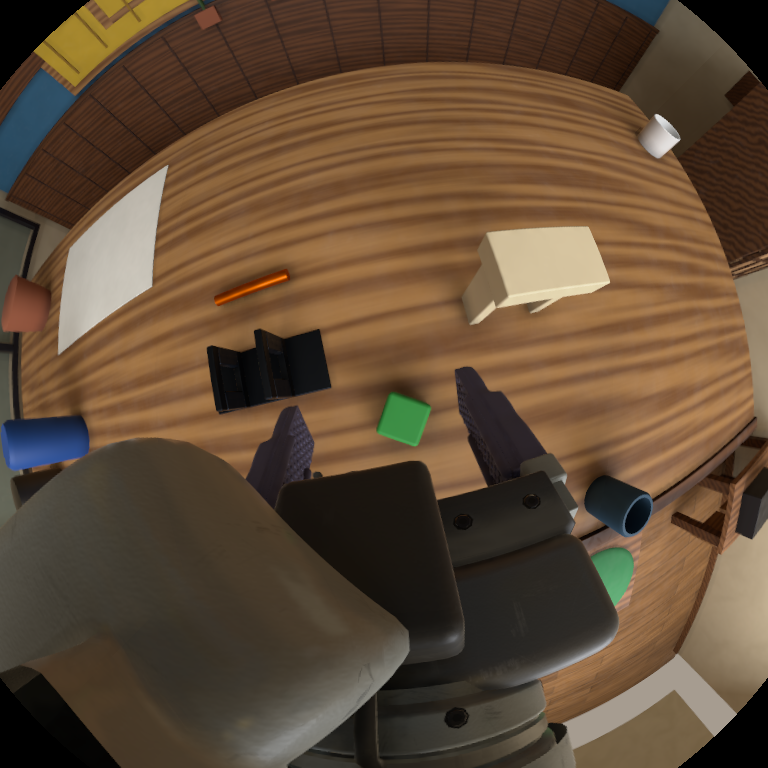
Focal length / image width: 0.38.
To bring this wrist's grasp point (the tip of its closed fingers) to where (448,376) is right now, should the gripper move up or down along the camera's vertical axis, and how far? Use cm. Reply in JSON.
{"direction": "up", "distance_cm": 2.3}

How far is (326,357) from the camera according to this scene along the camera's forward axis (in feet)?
1.220

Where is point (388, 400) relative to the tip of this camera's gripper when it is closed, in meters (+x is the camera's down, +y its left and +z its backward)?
(0.005, -0.007, -0.159)

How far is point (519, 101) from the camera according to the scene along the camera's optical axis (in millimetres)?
358

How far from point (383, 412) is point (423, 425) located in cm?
4.6

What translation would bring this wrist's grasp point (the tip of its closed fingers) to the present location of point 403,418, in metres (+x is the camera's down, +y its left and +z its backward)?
(0.024, -0.023, -0.157)

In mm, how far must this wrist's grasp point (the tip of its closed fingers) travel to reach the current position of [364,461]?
227

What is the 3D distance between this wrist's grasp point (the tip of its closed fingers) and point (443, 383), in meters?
0.219

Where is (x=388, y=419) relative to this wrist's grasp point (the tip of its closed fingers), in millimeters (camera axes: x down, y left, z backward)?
(25, -7, -158)

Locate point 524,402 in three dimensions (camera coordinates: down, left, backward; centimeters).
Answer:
(2.4, -18.6, -35.4)

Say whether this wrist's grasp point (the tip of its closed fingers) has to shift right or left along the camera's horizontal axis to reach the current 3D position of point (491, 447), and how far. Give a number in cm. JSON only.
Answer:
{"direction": "right", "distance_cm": 4.0}

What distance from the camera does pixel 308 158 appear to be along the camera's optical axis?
381 mm

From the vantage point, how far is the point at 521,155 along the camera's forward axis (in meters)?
0.357

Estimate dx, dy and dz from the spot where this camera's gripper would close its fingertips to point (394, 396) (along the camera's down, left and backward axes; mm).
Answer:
(0, -14, -158)

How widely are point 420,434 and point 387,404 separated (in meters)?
0.049

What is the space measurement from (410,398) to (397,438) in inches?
1.81

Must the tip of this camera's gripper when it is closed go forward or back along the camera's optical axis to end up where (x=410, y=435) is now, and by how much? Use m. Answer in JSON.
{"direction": "forward", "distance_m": 0.156}

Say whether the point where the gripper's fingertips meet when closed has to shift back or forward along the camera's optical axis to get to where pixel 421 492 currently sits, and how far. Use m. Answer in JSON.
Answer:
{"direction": "back", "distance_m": 0.110}

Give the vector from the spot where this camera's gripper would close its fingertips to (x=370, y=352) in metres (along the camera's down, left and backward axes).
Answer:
(-0.053, 0.015, -0.211)

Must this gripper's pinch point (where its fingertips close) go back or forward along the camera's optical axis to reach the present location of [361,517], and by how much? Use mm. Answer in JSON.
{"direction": "back", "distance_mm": 113}
